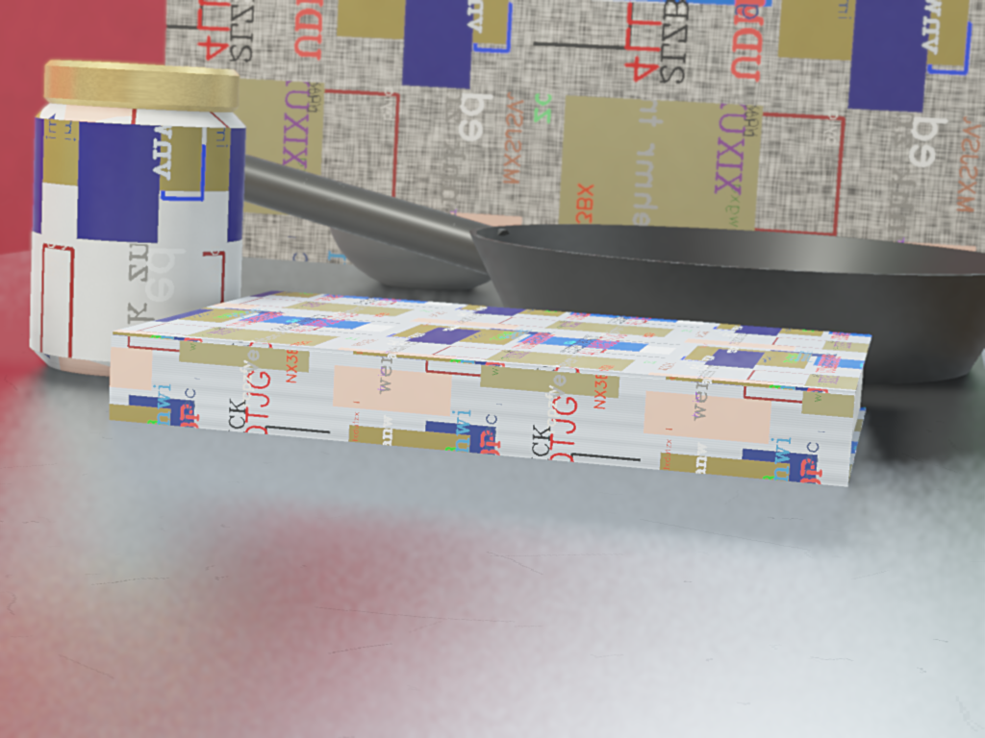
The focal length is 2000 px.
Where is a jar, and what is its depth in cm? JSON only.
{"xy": [132, 203], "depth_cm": 67.7}
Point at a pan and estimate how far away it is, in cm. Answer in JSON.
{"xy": [882, 307], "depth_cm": 75.1}
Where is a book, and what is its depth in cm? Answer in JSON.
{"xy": [503, 383], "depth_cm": 57.5}
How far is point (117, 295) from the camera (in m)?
0.68
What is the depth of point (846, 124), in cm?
128.3
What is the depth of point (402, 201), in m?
0.92
